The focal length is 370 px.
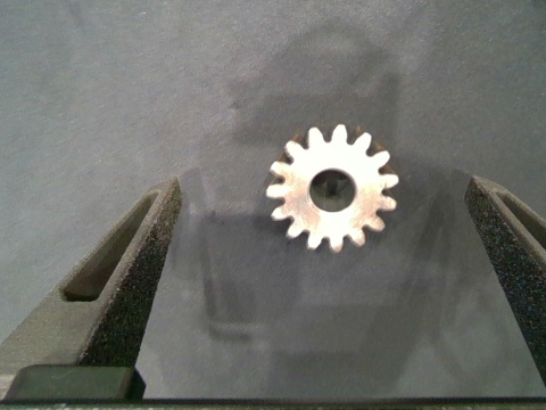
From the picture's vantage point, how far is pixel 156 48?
0.451 feet

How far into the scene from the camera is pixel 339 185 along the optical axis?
0.127 metres

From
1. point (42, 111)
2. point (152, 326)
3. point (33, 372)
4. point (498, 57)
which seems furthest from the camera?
point (152, 326)

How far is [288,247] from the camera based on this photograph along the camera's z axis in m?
0.155

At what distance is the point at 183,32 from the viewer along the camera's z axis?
0.441ft

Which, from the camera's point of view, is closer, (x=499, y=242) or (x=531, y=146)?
(x=499, y=242)

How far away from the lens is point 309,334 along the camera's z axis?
16.6 centimetres

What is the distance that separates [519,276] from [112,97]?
14.9cm

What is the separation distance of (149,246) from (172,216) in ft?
0.073

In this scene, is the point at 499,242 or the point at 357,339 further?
the point at 357,339

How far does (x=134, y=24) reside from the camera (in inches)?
5.36

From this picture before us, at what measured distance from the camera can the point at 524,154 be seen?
0.430ft

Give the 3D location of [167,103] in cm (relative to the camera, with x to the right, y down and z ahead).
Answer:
(-4.0, -3.9, 14.3)

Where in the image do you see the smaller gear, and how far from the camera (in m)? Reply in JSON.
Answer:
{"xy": [332, 188], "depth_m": 0.128}

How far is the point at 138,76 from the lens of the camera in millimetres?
142

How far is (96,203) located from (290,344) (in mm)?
106

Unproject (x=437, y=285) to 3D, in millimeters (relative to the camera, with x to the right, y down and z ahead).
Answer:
(69, 34, 151)

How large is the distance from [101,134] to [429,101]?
4.98 inches
